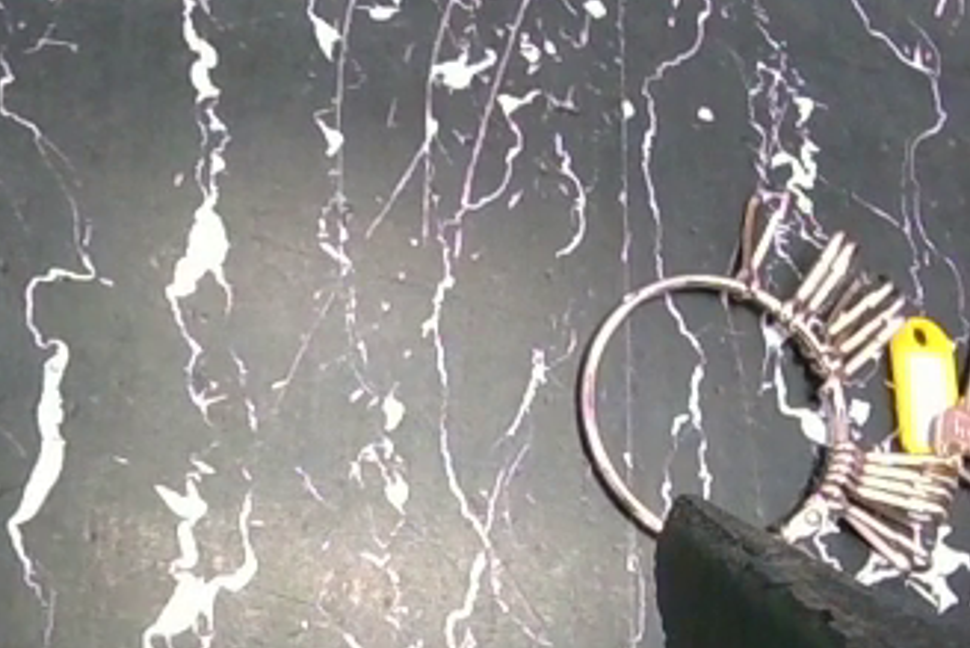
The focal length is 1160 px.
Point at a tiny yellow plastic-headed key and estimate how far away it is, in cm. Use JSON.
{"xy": [918, 350], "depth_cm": 35.5}
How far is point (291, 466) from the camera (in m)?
0.31
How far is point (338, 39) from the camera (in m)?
0.35
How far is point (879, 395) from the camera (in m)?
0.35
